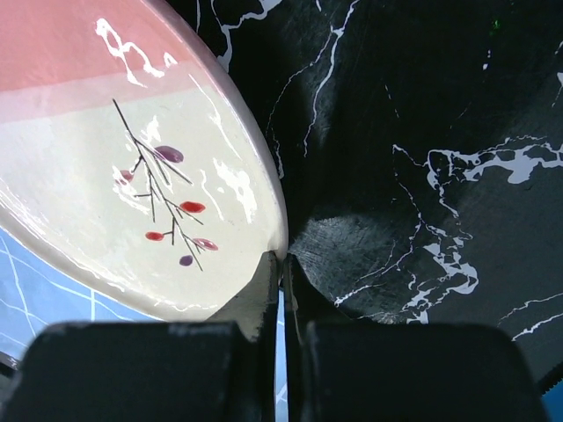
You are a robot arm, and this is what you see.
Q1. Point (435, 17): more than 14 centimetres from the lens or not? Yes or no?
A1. no

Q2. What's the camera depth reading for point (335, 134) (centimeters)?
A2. Depth: 13.6 centimetres.

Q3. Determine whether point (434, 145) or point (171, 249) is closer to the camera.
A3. point (434, 145)

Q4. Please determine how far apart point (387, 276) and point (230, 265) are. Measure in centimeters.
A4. Looks like 7.7 centimetres.

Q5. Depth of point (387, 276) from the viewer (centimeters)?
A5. 16.4 centimetres or so.

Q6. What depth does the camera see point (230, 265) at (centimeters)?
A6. Somewhere near 17.3 centimetres.

